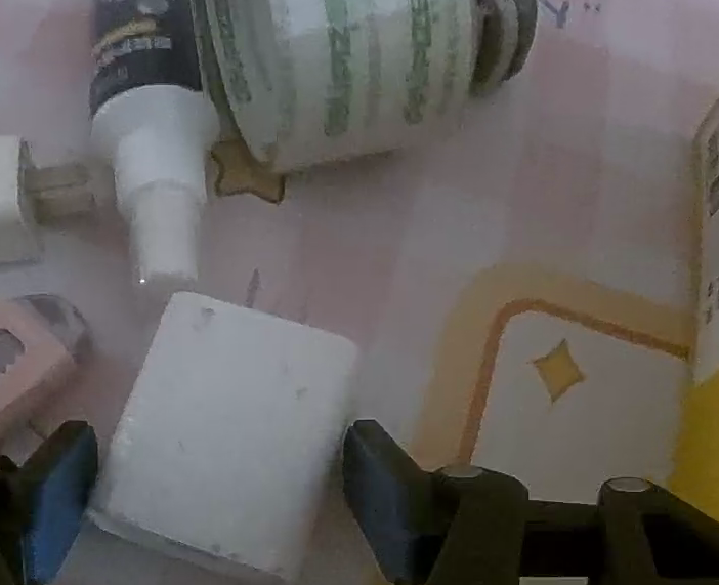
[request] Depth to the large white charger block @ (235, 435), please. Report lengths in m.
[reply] roughly 0.133m
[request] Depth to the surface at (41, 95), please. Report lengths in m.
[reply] roughly 0.210m
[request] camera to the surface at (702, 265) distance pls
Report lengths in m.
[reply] roughly 0.203m
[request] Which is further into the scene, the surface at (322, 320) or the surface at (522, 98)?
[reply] the surface at (522, 98)
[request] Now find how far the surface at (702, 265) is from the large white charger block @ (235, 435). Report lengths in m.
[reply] roughly 0.143m
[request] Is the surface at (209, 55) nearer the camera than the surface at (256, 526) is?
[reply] no
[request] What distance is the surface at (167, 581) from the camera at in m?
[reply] roughly 0.152m
